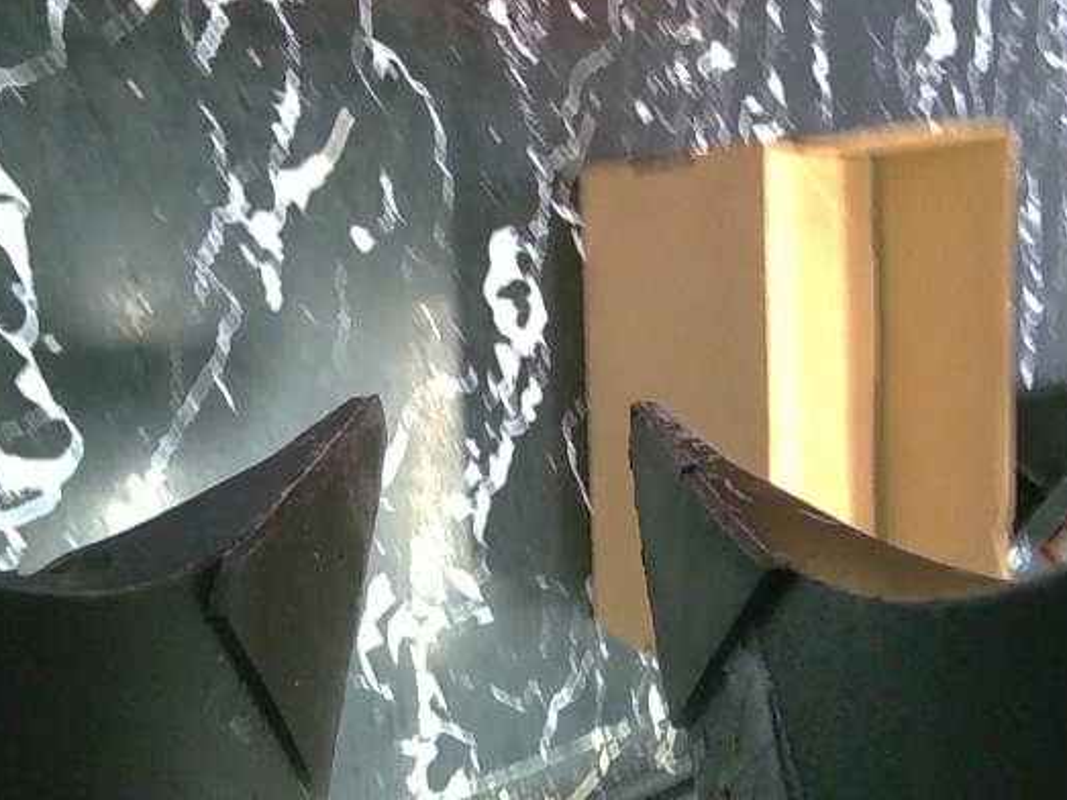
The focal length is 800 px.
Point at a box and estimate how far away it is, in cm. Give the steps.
Position in the image: (802, 294)
Endpoints: (589, 393), (1013, 377)
Size in the image = √((1013 − 589)² + (393 − 377)²) = 424 px
Physical size ≈ 13.9 cm
Distance = focal length × physical size / size in the image = 800 × 13.9 / 424 = 26.2 cm
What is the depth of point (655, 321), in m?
0.274
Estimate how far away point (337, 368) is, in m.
0.249
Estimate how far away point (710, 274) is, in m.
0.251
